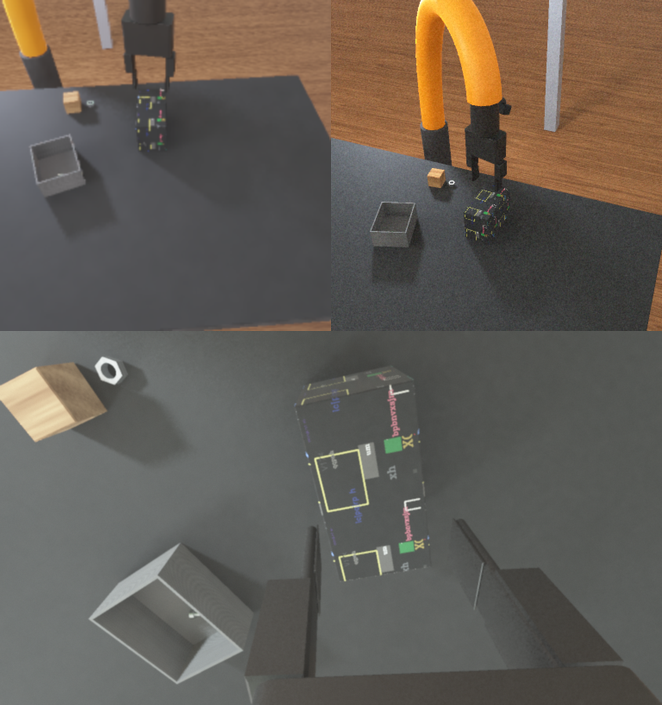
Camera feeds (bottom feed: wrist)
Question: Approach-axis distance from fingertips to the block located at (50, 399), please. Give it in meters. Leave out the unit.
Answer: 0.100

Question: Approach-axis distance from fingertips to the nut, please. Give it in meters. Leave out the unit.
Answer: 0.132

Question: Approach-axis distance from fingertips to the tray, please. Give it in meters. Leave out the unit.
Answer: 0.136

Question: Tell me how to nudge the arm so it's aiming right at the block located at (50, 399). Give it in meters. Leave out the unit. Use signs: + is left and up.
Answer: (0.209, 0.049)

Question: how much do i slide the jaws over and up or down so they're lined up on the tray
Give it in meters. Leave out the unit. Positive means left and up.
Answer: (0.197, -0.181)

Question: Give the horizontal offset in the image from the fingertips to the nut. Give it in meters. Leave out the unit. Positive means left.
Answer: 0.187

